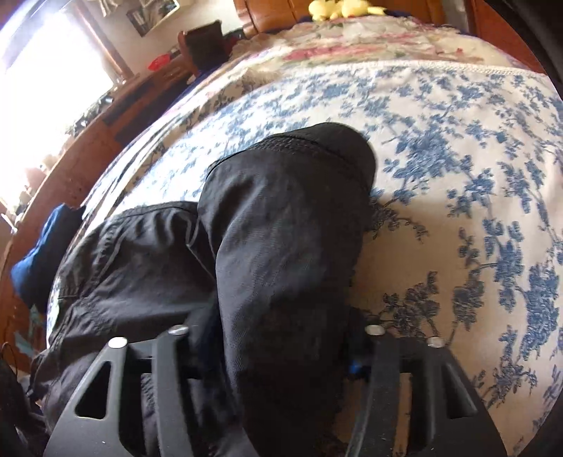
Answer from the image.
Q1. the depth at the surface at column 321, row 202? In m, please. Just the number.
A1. 0.093

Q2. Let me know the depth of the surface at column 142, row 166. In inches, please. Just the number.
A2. 15.1

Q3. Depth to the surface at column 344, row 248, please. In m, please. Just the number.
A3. 0.093

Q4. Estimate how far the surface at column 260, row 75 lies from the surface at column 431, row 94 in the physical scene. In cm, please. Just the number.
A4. 37.4

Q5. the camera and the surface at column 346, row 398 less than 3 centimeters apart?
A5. no

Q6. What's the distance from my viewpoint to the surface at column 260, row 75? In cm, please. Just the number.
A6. 40.6

